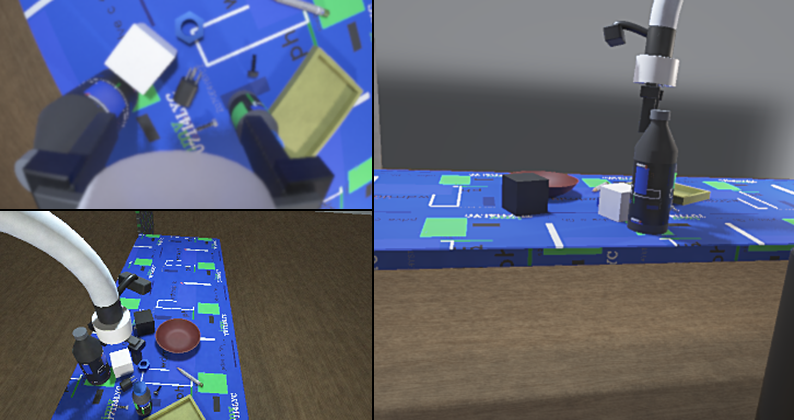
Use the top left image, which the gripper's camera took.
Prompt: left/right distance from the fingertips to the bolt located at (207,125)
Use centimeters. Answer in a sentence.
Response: Taken left-right from the claw, the bolt located at (207,125) is located 3.5 cm right.

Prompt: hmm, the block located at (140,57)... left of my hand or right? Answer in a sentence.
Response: With respect to the fingers, the block located at (140,57) is located on the left.

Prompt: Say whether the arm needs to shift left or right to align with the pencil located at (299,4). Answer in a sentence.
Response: To grasp the pencil located at (299,4), the jaws have to slide right.

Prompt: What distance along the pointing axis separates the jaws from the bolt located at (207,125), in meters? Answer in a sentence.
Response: The along-axis distance from the fingertips to the bolt located at (207,125) works out to 0.136 m.

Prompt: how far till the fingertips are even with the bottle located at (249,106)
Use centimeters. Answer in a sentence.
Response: The fingertips would draw level with the bottle located at (249,106) after a forward move of 8.6 cm.

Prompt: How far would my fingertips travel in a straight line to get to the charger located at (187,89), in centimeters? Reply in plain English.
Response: Straight-line range from the fingertips to the charger located at (187,89): 11.9 cm.

